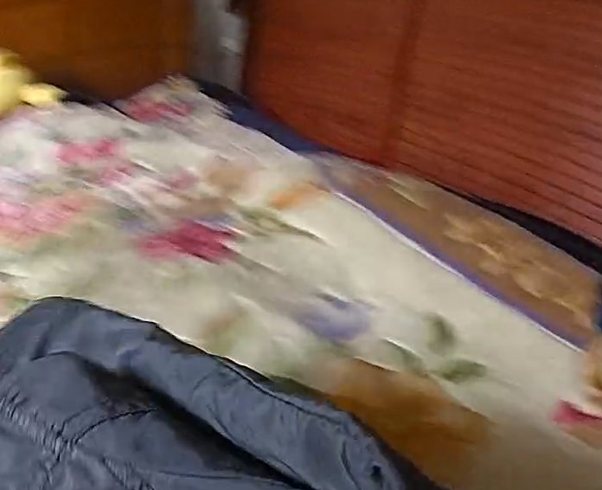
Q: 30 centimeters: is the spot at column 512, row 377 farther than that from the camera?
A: yes
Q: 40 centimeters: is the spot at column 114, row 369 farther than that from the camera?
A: no
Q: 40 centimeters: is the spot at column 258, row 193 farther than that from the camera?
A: yes
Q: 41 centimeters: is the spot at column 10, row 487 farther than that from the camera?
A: no
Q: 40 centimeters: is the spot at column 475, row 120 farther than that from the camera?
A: yes
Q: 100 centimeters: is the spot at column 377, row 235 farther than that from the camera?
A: no
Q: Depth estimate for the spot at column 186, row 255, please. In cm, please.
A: 64 centimeters
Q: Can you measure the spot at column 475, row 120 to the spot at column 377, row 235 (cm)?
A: 38 centimeters
